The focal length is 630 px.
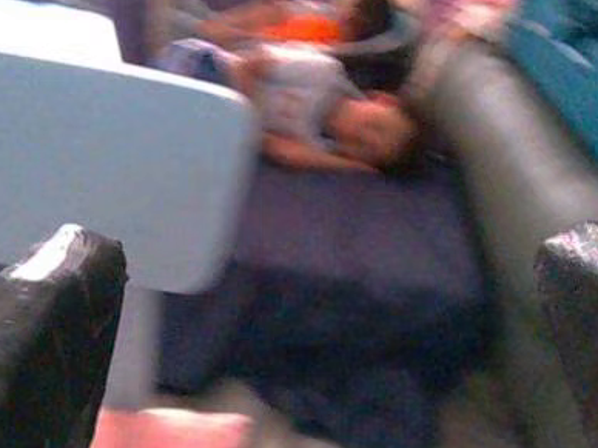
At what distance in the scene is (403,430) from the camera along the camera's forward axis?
3.123 ft

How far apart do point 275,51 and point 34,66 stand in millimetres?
731

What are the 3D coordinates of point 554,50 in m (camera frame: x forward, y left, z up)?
(1.044, -0.427, 0.292)

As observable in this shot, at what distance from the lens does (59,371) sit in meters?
0.073

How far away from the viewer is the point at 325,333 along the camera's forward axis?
0.968 m

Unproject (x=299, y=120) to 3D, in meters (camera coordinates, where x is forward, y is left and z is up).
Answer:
(1.182, -0.001, 0.196)

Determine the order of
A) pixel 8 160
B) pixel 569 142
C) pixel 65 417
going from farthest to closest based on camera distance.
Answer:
pixel 569 142
pixel 8 160
pixel 65 417

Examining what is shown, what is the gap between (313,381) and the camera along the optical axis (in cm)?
100.0

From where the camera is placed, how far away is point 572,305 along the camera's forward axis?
0.306 ft

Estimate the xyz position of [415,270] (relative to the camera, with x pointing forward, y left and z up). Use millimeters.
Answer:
(958, -177, -70)

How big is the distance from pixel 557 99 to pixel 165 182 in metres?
0.746

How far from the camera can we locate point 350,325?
96.0cm

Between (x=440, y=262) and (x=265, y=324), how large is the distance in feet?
0.946

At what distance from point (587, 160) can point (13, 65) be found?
75.1 centimetres

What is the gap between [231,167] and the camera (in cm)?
50.3

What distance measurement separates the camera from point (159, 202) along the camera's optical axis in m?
0.515

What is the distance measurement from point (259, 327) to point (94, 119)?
542 millimetres

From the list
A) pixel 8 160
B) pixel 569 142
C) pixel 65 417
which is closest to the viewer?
pixel 65 417

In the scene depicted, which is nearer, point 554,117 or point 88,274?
point 88,274

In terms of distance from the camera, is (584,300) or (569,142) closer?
(584,300)

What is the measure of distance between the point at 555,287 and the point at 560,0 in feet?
3.598

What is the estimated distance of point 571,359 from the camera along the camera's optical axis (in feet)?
0.309

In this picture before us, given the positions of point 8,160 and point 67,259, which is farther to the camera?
point 8,160
